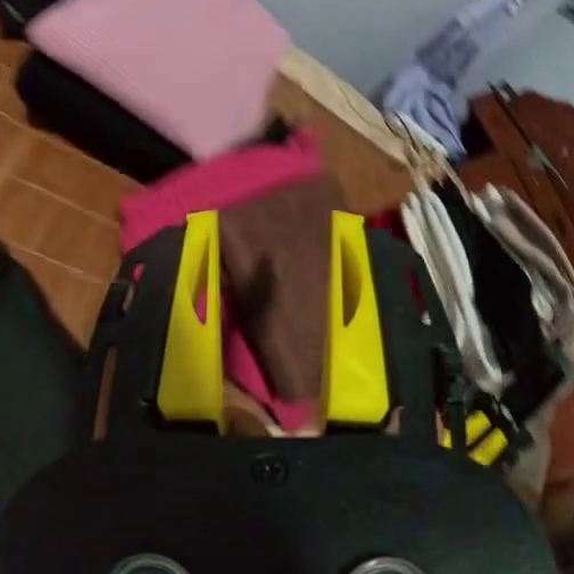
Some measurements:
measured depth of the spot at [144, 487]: 1.9 inches
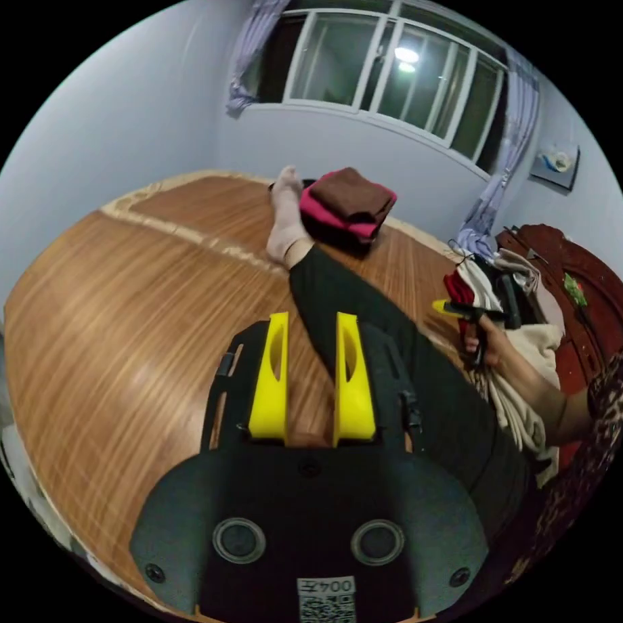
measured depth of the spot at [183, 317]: 12.9 inches
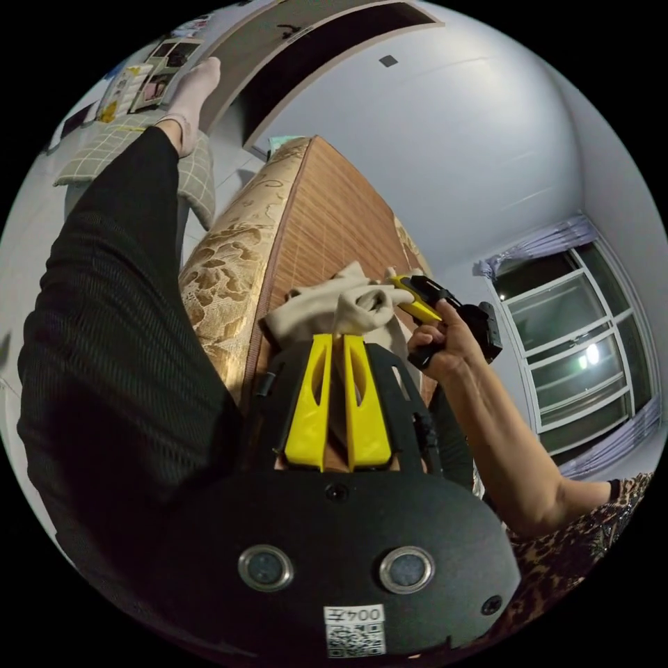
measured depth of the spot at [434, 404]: 25.9 inches
